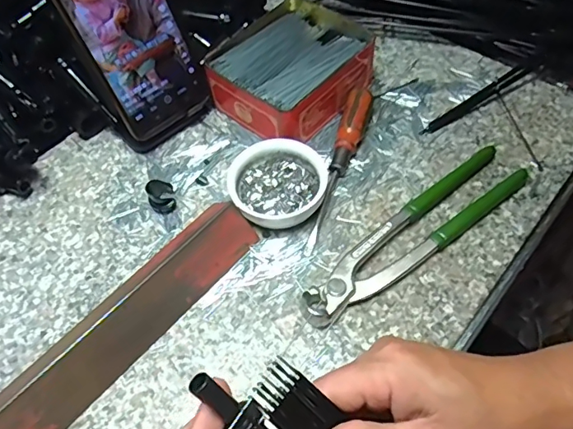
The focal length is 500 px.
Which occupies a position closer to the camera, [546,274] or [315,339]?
[315,339]

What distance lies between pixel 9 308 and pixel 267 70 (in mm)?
270

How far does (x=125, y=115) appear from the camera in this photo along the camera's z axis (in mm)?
393

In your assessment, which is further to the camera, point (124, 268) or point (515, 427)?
point (124, 268)

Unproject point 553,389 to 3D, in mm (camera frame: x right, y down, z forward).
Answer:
(126, 83, 237)

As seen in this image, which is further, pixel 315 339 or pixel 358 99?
pixel 358 99

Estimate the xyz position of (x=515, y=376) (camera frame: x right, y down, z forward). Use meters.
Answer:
(0.108, 0.077, 0.236)

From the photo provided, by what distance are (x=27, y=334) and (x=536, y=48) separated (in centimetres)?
48.2

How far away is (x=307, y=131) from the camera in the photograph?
41.2 cm

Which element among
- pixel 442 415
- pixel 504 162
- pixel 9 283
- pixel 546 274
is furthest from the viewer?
pixel 546 274

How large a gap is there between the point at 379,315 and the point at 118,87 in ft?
0.84

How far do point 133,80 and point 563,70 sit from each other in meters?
0.38

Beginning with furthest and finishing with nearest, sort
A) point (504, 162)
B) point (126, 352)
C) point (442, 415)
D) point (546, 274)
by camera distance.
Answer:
point (546, 274)
point (504, 162)
point (126, 352)
point (442, 415)

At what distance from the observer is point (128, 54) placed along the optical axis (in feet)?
1.25

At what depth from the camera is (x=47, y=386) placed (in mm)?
297

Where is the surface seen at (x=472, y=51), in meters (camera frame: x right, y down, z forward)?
(0.177, -0.155, 0.476)

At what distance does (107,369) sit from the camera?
31.4cm

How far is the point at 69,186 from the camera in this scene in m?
0.41

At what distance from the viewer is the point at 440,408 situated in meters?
0.22

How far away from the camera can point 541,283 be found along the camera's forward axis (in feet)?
2.75

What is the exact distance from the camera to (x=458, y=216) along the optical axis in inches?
14.28

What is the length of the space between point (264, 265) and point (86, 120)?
0.696 ft

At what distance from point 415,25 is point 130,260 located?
1.140ft
